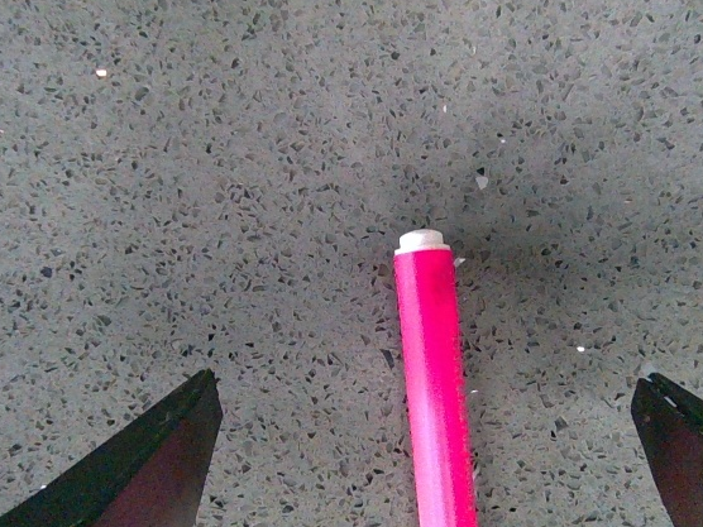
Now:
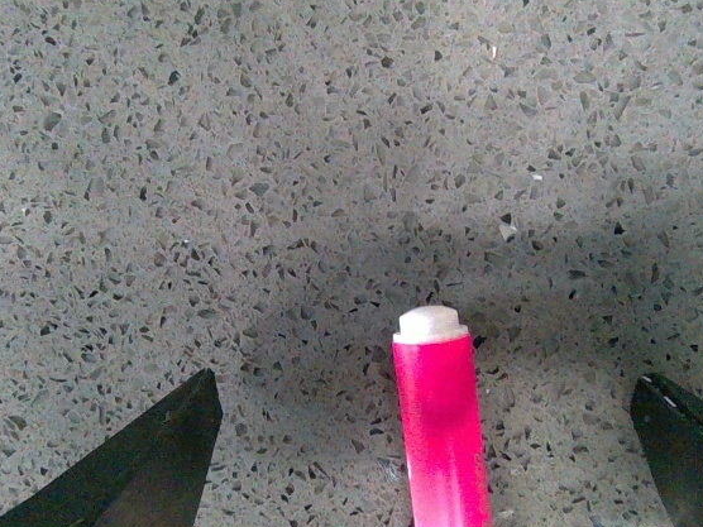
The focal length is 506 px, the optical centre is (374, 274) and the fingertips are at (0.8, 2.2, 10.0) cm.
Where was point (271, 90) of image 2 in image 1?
[308, 74]
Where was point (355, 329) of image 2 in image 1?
[366, 251]
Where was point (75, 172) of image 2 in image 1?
[157, 131]
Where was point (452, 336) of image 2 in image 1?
[438, 247]
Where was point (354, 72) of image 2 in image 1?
[371, 62]
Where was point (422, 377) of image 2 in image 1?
[416, 275]
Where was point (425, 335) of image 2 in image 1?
[418, 245]
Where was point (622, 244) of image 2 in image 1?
[566, 191]
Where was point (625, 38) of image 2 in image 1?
[570, 42]
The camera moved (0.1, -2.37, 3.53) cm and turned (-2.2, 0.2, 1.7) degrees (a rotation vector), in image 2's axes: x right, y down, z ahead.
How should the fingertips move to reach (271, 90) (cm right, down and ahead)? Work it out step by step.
In image 1: (308, 74)
Lens distortion: small
Corrected for the turn = (308, 74) rotated by (2.2, -0.2, -1.7) degrees = (299, 53)
Shift in y = 53 - 90 = -37 px
Pixels from centre = 53 - 274 = -221 px
Depth = (focal length * move down - pixels from centre * move ahead) / shift = (506 * (-2.37) - (-221) * 3.53) / (-37) = (-1199.22 - (-780.13)) / (-37) = -419.09 / (-37) = 11.3 cm
Right of the camera = (x - centre x) * depth / focal length = (271 - 374) * 11.3 / 506 = -2.3 cm
Down from the camera = (y - centre y) * depth / focal length = (90 - 274) * 11.3 / 506 = -4.1 cm
Offset = (right, down, depth) - fingertips = (-2.3, -4.1, 11.3) - (0.8, 2.2, 10.0) = (-3.1, -6.3, 1.3) cm
Is that point where the fingertips would close? no
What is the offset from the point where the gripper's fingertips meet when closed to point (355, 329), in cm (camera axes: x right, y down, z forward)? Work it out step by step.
In image 1: (366, 251)
Lens distortion: small
Corrected for the turn = (366, 251) rotated by (2.2, -0.2, -1.7) degrees = (363, 232)
Shift in y = 232 - 329 = -97 px
Pixels from centre = 232 - 274 = -42 px
Depth = (focal length * move down - pixels from centre * move ahead) / shift = (506 * (-2.37) - (-42) * 3.53) / (-97) = (-1199.22 - (-148.26)) / (-97) = -1050.96 / (-97) = 10.8 cm
Right of the camera = (x - centre x) * depth / focal length = (355 - 374) * 10.8 / 506 = -0.4 cm
Down from the camera = (y - centre y) * depth / focal length = (329 - 274) * 10.8 / 506 = 1.2 cm
Offset = (right, down, depth) - fingertips = (-0.4, 1.2, 10.8) - (0.8, 2.2, 10.0) = (-1.2, -1.0, 0.8) cm
Is that point where the fingertips would close? maybe
